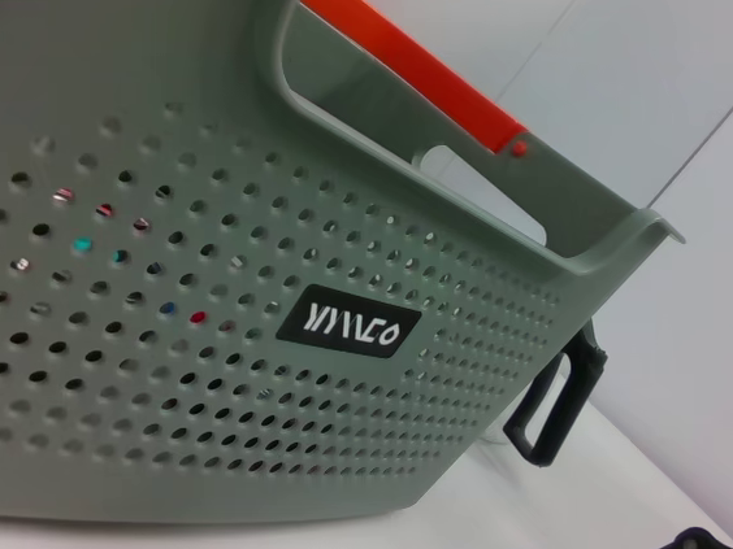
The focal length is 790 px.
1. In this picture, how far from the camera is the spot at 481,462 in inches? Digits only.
21.3
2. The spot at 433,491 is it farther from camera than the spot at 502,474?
no
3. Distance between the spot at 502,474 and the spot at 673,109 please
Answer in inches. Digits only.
18.2
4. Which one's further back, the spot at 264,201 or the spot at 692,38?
spot at 692,38
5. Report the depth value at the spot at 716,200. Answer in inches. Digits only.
35.3
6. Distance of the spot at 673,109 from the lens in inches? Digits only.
32.1
